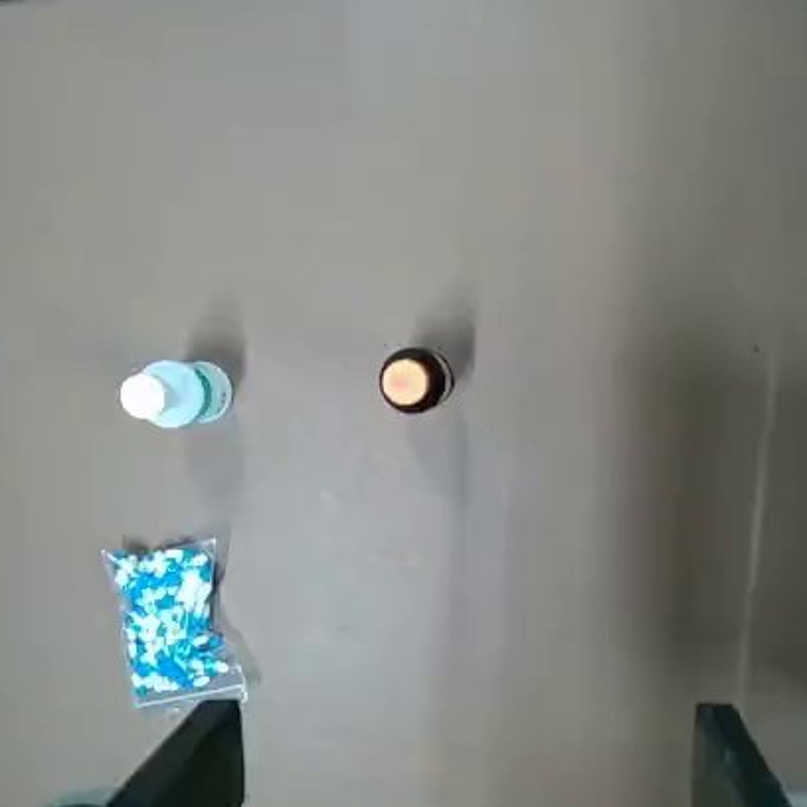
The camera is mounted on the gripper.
**If each object's y is its pixel distance from the top edge of the image, which is farther from zero, the blue-speckled pill packet at 179,657 or the white bottle at 175,394?**
The blue-speckled pill packet.

**Would pulling the white bottle at 175,394 to the right bring it closer to the centre of the photo?**
Yes.

